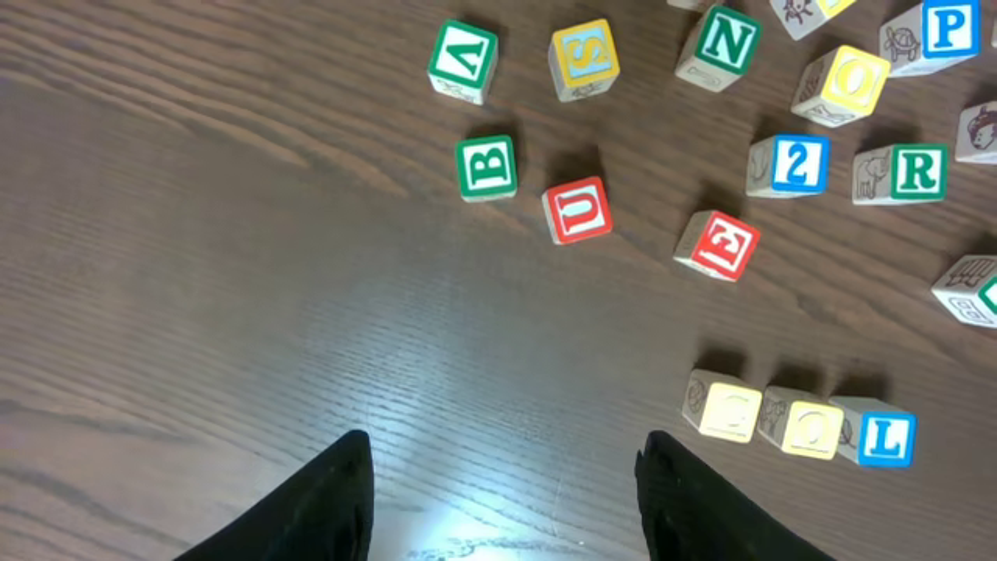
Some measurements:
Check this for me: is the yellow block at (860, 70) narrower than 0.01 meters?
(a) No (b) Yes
(a) No
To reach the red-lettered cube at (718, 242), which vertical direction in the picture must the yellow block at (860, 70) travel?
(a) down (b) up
(a) down
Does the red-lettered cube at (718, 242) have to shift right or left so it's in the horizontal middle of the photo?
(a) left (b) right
(a) left
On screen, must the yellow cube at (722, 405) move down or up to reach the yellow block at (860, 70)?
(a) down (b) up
(b) up
